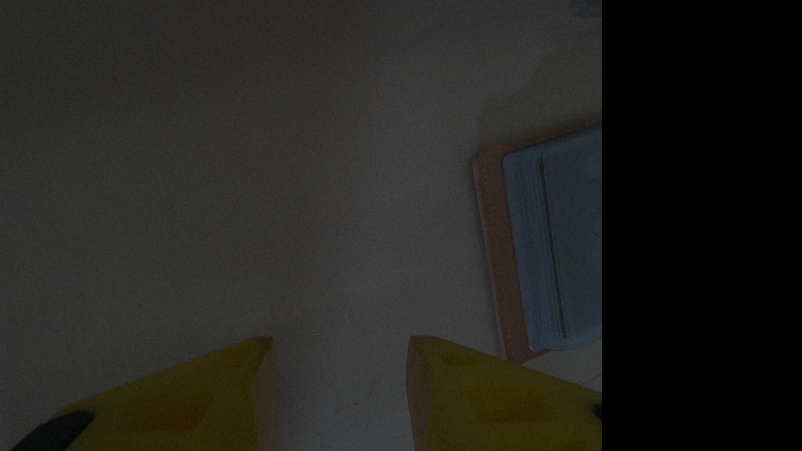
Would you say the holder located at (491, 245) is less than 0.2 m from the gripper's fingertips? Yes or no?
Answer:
Yes.
